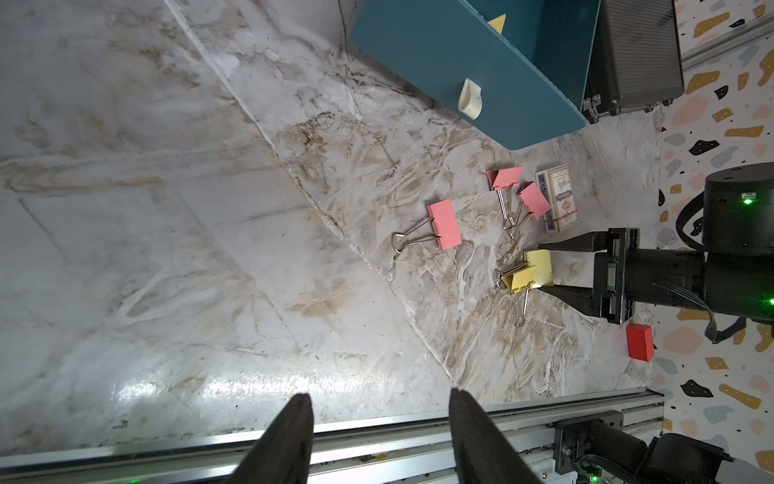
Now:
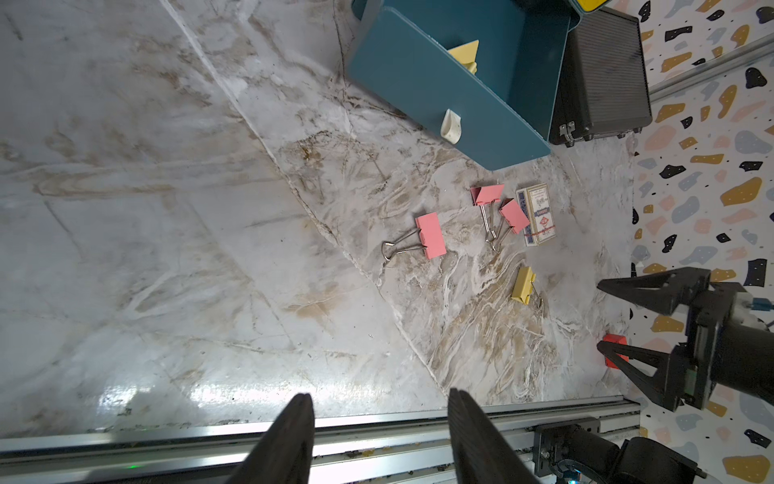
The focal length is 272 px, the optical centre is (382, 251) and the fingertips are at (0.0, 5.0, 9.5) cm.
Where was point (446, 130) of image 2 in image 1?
[465, 103]
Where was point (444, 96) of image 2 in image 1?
[463, 62]
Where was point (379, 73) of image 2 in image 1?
[386, 39]
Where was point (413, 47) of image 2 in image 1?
[428, 2]
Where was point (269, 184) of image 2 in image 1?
[267, 173]
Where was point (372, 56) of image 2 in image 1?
[378, 17]
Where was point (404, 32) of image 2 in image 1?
out of view
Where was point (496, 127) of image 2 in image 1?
[521, 96]
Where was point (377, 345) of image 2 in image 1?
[389, 344]
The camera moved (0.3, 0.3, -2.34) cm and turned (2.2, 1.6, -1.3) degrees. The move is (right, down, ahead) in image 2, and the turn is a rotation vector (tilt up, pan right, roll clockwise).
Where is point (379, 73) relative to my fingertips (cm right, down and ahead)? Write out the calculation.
Same point in image 1: (386, 39)
Lens distortion: small
With the camera's turn undone = (386, 39) rotated by (-2.2, -1.6, 1.3) degrees = (383, 55)
Disparity in y = 55 - 73 = -18 px
Pixels from centre = 55 - 251 = -196 px
Depth = (focal length · move down - pixels from centre · move ahead) / disparity = (272 · 0.3 - (-196) · (-2.34)) / (-18) = (81.6 - 458.64) / (-18) = -377.04 / (-18) = 20.9 cm
Right of the camera ≈ -0.3 cm
Down from the camera ≈ -12.9 cm
Offset = (right, down, depth) - fingertips = (-0.3, -12.9, 20.9) - (0.0, 5.0, 9.5) = (-0.3, -17.9, 11.4) cm
Between the fingers? no
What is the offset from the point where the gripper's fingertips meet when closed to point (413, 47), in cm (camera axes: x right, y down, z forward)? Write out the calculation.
Same point in image 1: (428, 2)
Lens distortion: small
With the camera's turn undone = (428, 2) rotated by (-2.2, -1.6, 1.3) degrees = (424, 23)
Disparity in y = 23 - 47 = -24 px
Pixels from centre = 23 - 251 = -228 px
Depth = (focal length · move down - pixels from centre · move ahead) / disparity = (272 · 0.3 - (-228) · (-2.34)) / (-24) = (81.6 - 533.52) / (-24) = -451.92 / (-24) = 18.8 cm
Right of the camera ≈ 2.2 cm
Down from the camera ≈ -13.3 cm
Offset = (right, down, depth) - fingertips = (2.2, -13.3, 18.8) - (0.0, 5.0, 9.5) = (2.2, -18.3, 9.3) cm
Between the fingers? no
